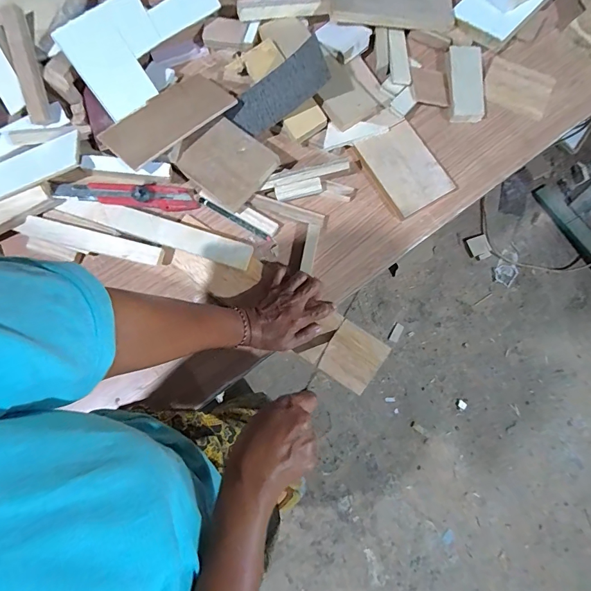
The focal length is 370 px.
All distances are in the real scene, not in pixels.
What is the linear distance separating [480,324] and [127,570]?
1.283 m

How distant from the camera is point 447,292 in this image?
4.183ft

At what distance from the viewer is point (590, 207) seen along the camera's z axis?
1.321 metres

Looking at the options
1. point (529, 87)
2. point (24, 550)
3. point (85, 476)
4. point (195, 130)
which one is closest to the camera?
point (24, 550)

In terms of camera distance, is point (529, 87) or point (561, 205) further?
point (561, 205)

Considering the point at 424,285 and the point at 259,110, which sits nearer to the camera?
the point at 259,110

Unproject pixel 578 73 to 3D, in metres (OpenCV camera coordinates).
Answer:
(0.437, -0.343, 0.570)

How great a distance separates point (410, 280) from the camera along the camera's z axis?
1.269 m

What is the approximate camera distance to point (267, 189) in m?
0.513

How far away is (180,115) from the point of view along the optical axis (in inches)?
19.93

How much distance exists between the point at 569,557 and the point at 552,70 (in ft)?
4.438

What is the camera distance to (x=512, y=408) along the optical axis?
1212 mm

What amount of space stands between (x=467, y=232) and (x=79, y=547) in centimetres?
136.2

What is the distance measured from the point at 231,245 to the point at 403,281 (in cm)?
90.5

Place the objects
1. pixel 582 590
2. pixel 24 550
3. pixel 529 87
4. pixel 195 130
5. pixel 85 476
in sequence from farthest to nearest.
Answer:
pixel 582 590
pixel 529 87
pixel 195 130
pixel 85 476
pixel 24 550

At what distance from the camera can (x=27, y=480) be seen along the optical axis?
0.164 metres

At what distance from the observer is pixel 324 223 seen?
0.522 metres

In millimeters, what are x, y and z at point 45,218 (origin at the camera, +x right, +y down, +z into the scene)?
(-338, -104, 500)

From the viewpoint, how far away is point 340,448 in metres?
1.160

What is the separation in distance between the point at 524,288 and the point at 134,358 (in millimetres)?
1357

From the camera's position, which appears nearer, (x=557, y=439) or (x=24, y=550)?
(x=24, y=550)

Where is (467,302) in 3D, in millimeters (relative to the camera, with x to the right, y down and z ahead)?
(594, 23, 1276)
